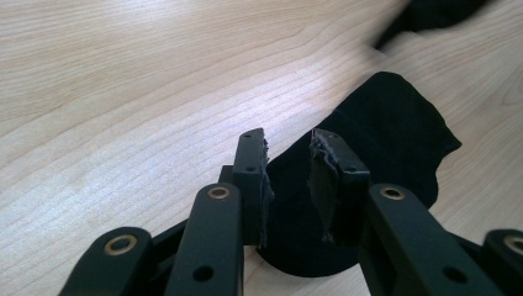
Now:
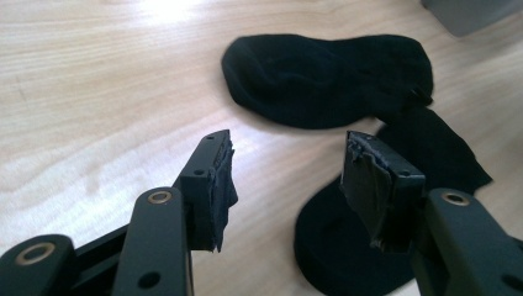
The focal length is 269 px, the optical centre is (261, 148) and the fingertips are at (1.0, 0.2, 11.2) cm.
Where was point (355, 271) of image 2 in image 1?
[315, 245]
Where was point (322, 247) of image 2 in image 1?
[280, 222]
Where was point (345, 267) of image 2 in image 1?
[304, 241]
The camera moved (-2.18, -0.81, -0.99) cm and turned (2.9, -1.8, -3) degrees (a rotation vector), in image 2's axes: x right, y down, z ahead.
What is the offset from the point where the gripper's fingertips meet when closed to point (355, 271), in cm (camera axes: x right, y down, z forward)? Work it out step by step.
Same point in image 1: (315, 245)
Lens distortion: small
Corrected for the turn = (315, 245) rotated by (-2.9, 1.8, 3) degrees = (319, 264)
Shift in x = 319 - 355 = -36 px
Pixels from centre = 319 - 261 = 58 px
Depth = (focal length · move right - pixels from centre · move ahead) / shift = (269 · (-2.18) - 58 · (-0.99)) / (-36) = (-586.42 - (-57.42)) / (-36) = -529 / (-36) = 14.7 cm
Right of the camera = (x - centre x) · depth / focal length = (355 - 261) · 14.7 / 269 = 5.1 cm
Down from the camera = (y - centre y) · depth / focal length = (271 - 148) · 14.7 / 269 = 6.7 cm
Offset = (right, down, depth) - fingertips = (5.1, 6.7, 14.7) - (1.0, 0.2, 11.2) = (4.1, 6.5, 3.5) cm
If I closed now, would that point be between the fingertips? no
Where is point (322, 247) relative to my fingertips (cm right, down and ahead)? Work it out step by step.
Same point in image 1: (280, 222)
Lens distortion: small
Corrected for the turn = (280, 222) rotated by (-2.9, 1.8, 3) degrees = (285, 238)
Shift in x = 285 - 322 = -37 px
Pixels from centre = 285 - 261 = 24 px
Depth = (focal length · move right - pixels from centre · move ahead) / shift = (269 · (-2.18) - 24 · (-0.99)) / (-37) = (-586.42 - (-23.76)) / (-37) = -562.66 / (-37) = 15.2 cm
Right of the camera = (x - centre x) · depth / focal length = (322 - 261) · 15.2 / 269 = 3.4 cm
Down from the camera = (y - centre y) · depth / focal length = (247 - 148) · 15.2 / 269 = 5.6 cm
Offset = (right, down, depth) - fingertips = (3.4, 5.6, 15.2) - (1.0, 0.2, 11.2) = (2.4, 5.4, 4.0) cm
If I closed now, would that point be between the fingertips? no
